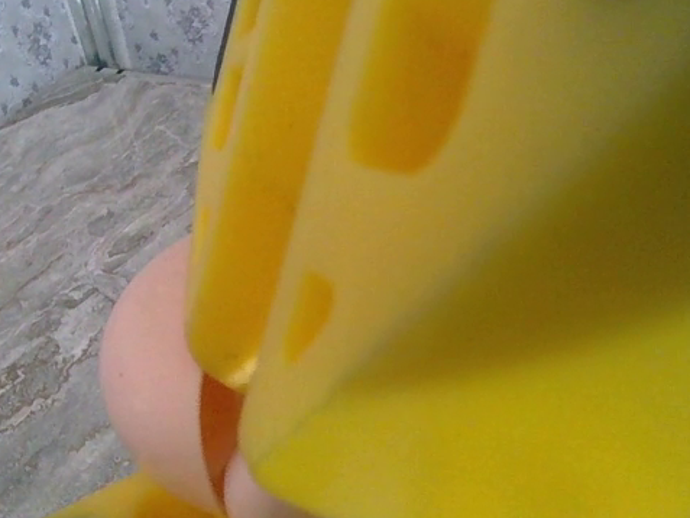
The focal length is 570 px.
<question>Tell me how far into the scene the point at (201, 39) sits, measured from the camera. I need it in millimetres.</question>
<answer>671 millimetres</answer>
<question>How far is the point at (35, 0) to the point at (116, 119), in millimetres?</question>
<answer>175 millimetres</answer>
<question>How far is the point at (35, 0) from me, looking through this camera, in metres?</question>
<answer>0.598 metres</answer>
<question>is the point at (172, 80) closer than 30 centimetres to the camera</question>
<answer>no</answer>
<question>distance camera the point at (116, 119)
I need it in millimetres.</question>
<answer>574 millimetres</answer>
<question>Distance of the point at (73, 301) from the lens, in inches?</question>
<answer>15.7 inches</answer>
